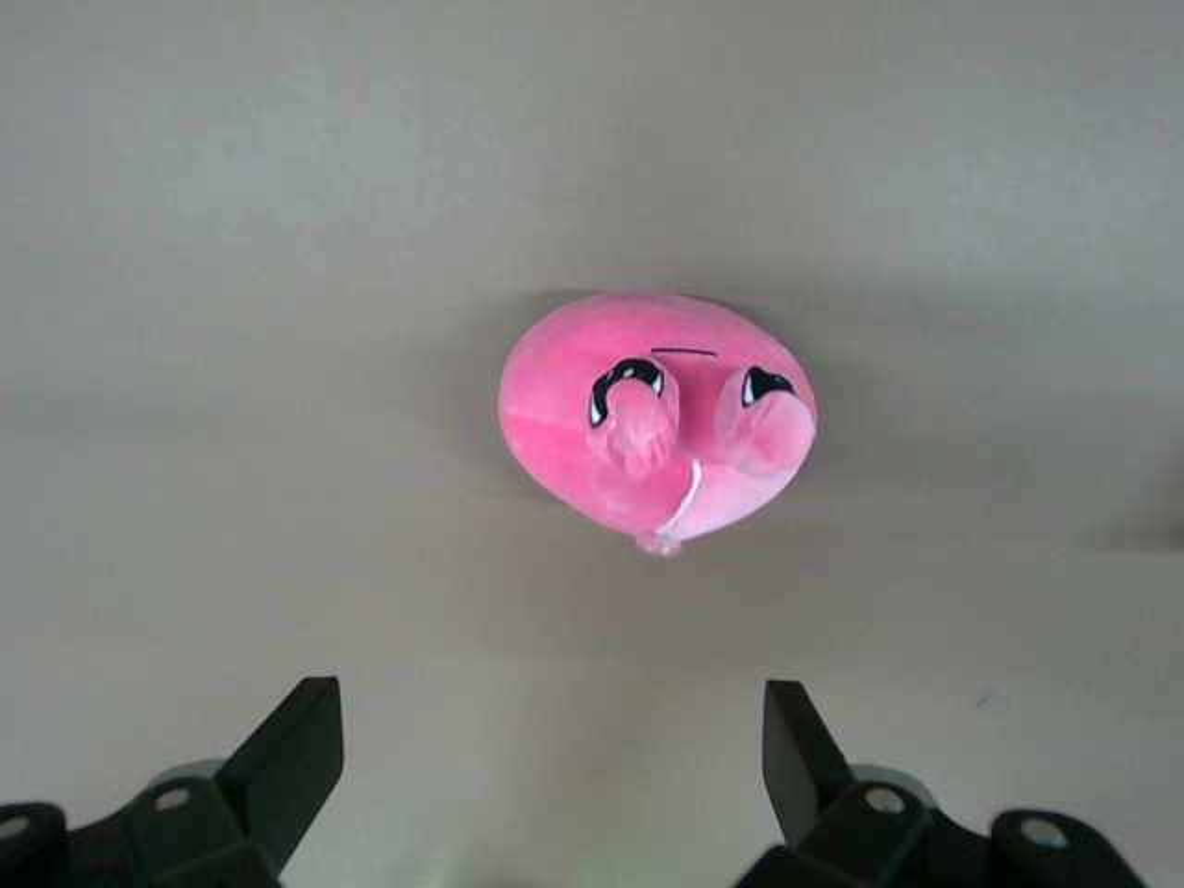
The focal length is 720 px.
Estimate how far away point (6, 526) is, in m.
0.532
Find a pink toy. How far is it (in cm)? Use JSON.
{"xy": [652, 407], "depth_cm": 31.8}
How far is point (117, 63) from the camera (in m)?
0.440
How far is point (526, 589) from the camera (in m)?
0.555
